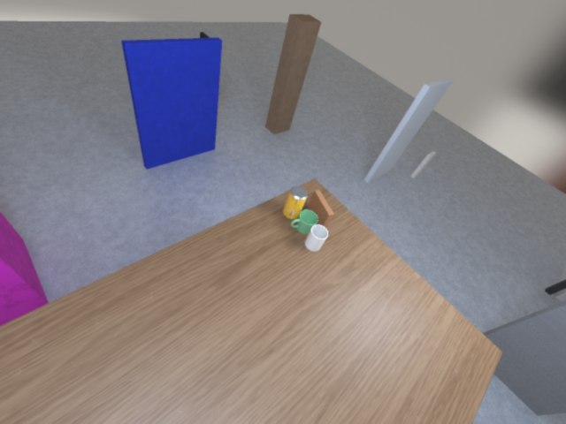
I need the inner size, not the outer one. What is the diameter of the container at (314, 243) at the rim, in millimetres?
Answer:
57 mm
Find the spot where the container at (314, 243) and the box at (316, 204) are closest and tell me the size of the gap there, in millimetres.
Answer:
49 mm
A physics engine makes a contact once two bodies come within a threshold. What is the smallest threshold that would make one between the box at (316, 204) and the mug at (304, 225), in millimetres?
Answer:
28 mm
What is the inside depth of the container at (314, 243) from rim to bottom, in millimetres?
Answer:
71 mm
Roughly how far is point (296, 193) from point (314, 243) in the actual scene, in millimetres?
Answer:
190 mm
